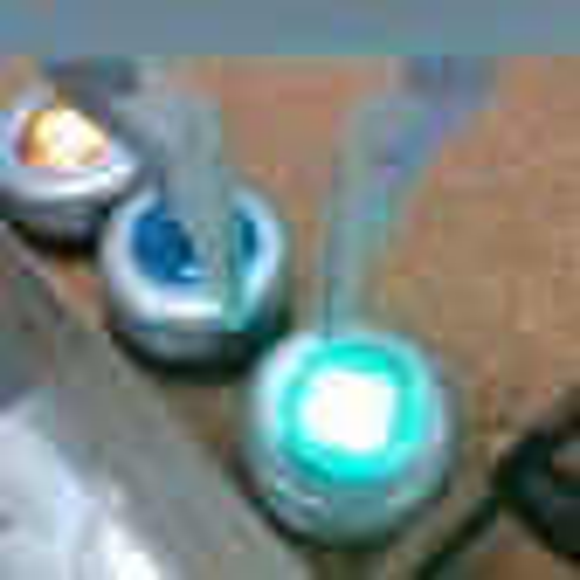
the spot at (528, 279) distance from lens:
289mm.
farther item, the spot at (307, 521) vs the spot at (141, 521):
The spot at (141, 521).
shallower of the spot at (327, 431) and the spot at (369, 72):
The spot at (327, 431).
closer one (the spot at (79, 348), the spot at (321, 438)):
The spot at (321, 438).
